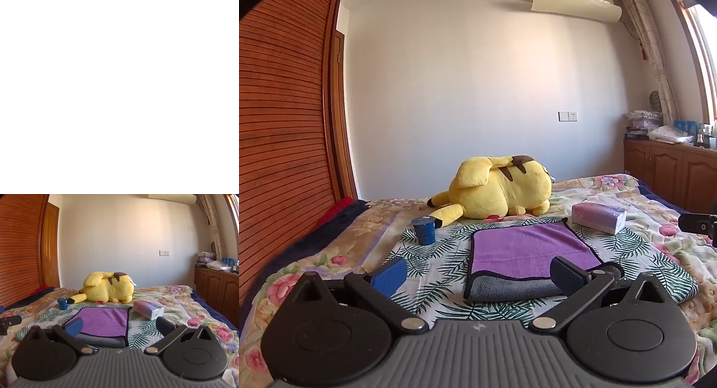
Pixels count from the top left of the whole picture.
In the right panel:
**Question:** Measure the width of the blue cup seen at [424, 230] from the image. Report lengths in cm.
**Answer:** 6cm.

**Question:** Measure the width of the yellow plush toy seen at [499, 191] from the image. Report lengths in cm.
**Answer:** 22cm.

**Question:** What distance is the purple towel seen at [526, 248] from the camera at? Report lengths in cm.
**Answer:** 52cm.

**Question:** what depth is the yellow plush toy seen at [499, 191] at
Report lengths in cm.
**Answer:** 79cm.

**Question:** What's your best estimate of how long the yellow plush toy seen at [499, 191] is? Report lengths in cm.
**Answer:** 38cm.

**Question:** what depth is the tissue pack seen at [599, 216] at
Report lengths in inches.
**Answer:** 22in.

